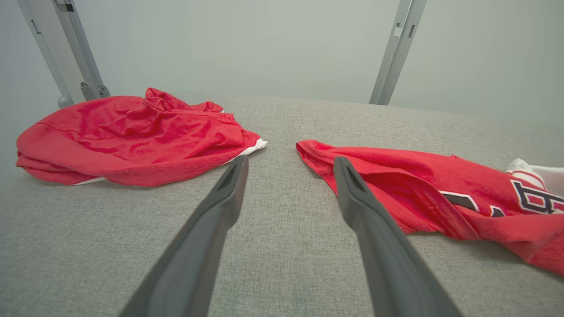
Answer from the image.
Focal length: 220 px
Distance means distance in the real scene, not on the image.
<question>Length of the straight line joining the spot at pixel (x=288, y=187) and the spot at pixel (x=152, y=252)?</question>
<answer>About 137 millimeters.</answer>
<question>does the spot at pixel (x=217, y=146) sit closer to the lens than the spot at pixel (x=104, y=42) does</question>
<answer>yes</answer>
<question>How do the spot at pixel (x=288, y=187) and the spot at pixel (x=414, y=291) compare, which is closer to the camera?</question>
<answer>Looks like the spot at pixel (x=414, y=291).</answer>
